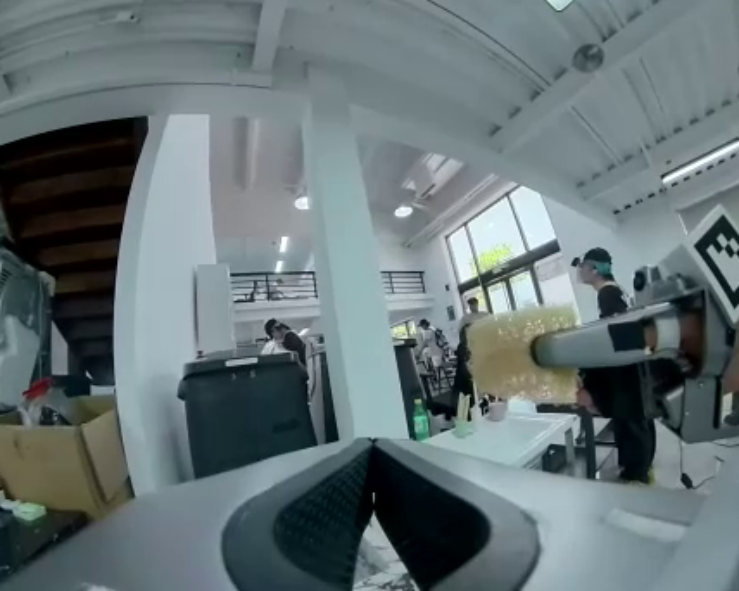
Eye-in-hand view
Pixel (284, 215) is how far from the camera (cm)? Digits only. 470.8
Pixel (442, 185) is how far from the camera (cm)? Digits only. 535.5
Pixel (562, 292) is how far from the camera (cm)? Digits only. 471.0
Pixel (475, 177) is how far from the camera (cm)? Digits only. 489.6
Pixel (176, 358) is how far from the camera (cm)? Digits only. 128.3
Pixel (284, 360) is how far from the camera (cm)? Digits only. 105.6
